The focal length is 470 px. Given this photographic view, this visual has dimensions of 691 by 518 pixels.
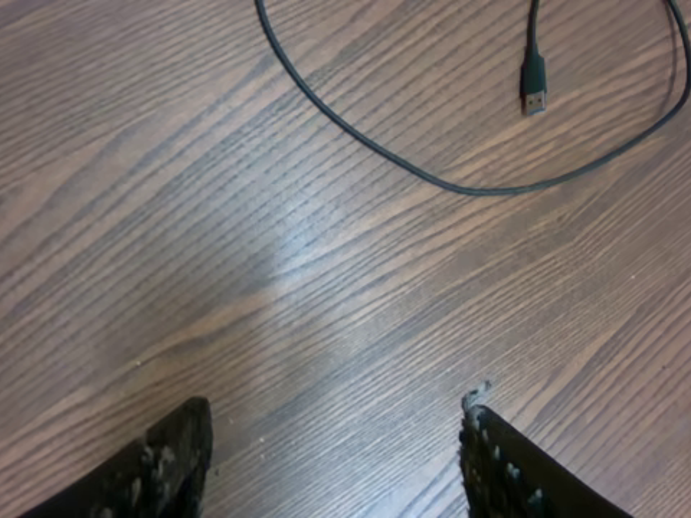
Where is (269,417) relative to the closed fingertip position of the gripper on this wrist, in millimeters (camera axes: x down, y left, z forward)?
(65, 46, 195)

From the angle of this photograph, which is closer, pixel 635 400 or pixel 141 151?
pixel 141 151

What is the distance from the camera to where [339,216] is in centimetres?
30.1

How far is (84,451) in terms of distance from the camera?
0.882 ft

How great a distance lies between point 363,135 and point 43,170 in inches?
7.56

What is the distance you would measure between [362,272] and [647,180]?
23.0cm

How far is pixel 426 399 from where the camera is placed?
311 millimetres

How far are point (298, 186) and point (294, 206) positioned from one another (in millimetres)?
13

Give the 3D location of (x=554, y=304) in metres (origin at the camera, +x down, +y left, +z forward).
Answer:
(0.032, -0.149, 0.331)

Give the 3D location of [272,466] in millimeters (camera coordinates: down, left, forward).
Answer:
(130, 45, 290)

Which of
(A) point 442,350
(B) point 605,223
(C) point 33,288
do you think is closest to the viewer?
(C) point 33,288

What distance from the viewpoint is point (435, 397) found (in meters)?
0.31

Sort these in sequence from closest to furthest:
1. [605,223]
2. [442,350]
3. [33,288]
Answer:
[33,288]
[442,350]
[605,223]

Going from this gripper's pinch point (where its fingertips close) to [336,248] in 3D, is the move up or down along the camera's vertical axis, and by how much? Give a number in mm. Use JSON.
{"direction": "up", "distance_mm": 41}

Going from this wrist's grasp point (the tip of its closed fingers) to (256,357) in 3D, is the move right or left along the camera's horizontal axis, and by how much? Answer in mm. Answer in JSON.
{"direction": "left", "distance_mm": 54}

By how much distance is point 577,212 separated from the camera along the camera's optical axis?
0.34 meters

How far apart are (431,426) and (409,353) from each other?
0.170 ft

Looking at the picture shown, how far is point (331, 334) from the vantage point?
0.30 m

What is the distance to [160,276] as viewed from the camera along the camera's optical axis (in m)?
0.28

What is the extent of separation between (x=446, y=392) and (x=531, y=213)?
137 millimetres

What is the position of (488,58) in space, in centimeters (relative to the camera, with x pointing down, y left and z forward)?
(-14.0, -10.0, 32.4)

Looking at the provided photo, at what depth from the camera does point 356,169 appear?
11.97 inches

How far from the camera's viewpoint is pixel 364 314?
11.94 inches

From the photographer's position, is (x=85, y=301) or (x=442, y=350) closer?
(x=85, y=301)

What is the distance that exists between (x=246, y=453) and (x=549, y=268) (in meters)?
0.24

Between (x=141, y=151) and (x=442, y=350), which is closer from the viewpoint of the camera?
(x=141, y=151)

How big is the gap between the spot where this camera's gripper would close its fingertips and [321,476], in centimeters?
22.7
